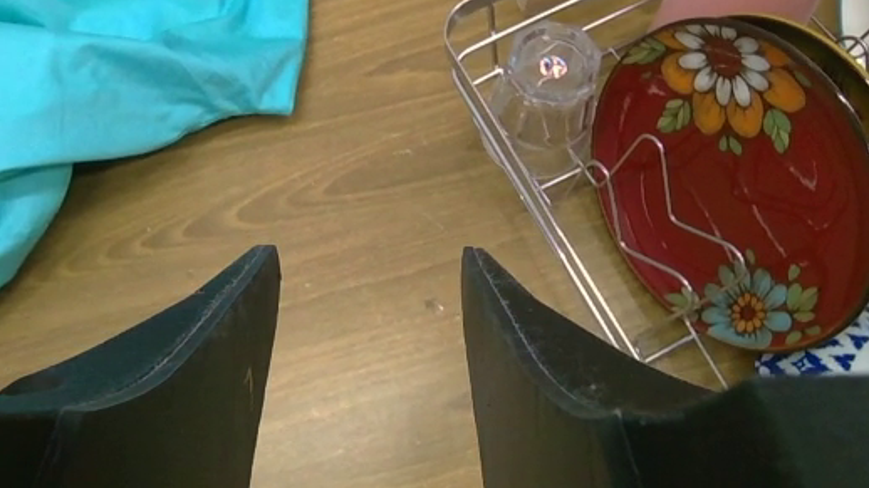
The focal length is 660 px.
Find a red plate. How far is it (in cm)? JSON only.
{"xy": [774, 173], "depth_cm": 28.4}
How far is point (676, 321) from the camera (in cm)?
36.8
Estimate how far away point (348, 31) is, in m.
0.466
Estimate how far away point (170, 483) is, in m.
0.079
